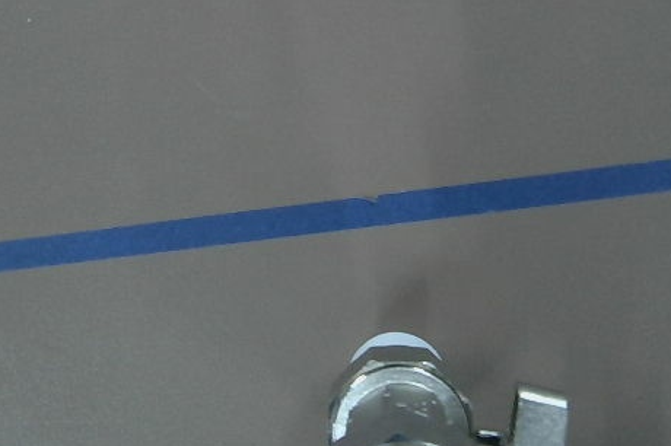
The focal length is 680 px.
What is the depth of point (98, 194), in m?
0.227
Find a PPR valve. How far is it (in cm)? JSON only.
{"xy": [403, 432], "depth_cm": 15.4}
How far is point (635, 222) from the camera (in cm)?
21.7
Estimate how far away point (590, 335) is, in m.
0.221
